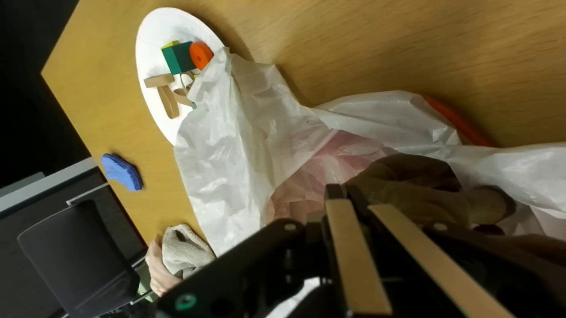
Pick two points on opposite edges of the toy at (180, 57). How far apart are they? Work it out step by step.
Real size ≈ 3.2 cm
Opposite edges: (176, 44), (184, 71)
Apparent size = √((184 − 176)² + (71 − 44)²) = 28 px
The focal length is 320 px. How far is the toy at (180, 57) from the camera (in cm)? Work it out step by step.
Depth = focal length × real size ÷ apparent size = 320 × 3.2 ÷ 28 = 36.6 cm
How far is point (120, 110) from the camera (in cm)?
61.8
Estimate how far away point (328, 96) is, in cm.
33.0
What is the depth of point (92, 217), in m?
1.339
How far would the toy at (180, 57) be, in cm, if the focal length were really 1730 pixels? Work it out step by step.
Depth = focal length × real size ÷ apparent size = 1730 × 3.2 ÷ 28 = 197.7 cm
